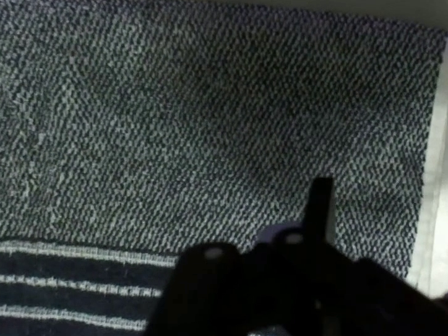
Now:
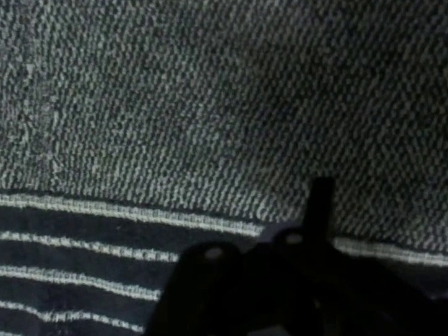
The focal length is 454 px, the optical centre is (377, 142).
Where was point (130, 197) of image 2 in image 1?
[123, 243]
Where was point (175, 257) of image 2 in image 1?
[158, 292]
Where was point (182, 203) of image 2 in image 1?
[169, 248]
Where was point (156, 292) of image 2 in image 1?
[137, 322]
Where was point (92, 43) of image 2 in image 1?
[105, 121]
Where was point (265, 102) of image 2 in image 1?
[247, 172]
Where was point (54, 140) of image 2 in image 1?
[56, 196]
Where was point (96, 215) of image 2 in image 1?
[86, 258]
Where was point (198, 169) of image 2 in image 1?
[187, 221]
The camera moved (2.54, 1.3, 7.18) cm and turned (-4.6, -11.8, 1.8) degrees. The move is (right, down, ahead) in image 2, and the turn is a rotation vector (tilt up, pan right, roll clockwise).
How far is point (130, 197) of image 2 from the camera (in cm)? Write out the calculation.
In image 1: (123, 243)
Lens distortion: small
Without the rotation = (123, 243) rotated by (4.6, 11.8, -1.8) degrees = (239, 204)
Shift in x = 239 − 130 = 109 px
Pixels from centre = 239 − 377 = -138 px
Depth = (focal length × move right − pixels from centre × move ahead) ÷ shift = (454 × 2.54 − (-138) × 7.18) ÷ 109 = (1153.16 − (-990.84)) ÷ 109 = 2144 ÷ 109 = 19.7 cm
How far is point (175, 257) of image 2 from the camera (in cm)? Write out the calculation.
In image 1: (158, 292)
Lens distortion: small
Without the rotation = (158, 292) rotated by (4.6, 11.8, -1.8) degrees = (271, 248)
Shift in x = 271 − 175 = 96 px
Pixels from centre = 271 − 377 = -106 px
Depth = (focal length × move right − pixels from centre × move ahead) ÷ shift = (454 × 2.54 − (-106) × 7.18) ÷ 96 = (1153.16 − (-761.08)) ÷ 96 = 1914.24 ÷ 96 = 19.9 cm
